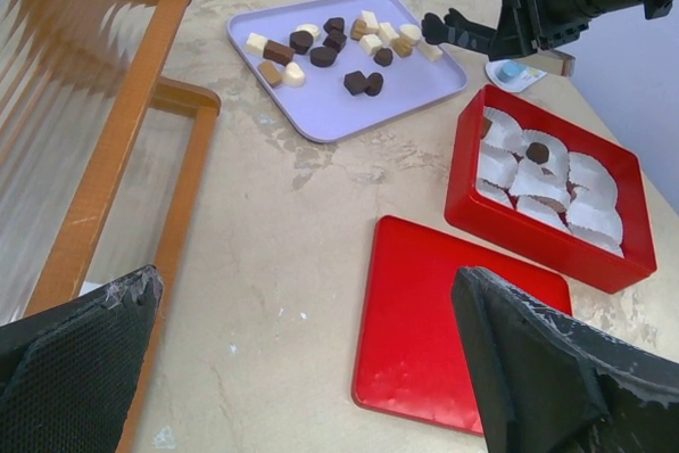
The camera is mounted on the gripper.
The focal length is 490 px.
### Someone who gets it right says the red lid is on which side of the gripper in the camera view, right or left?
Right.

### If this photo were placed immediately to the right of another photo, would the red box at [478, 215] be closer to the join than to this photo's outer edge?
No.

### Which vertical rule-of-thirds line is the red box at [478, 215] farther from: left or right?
Left.

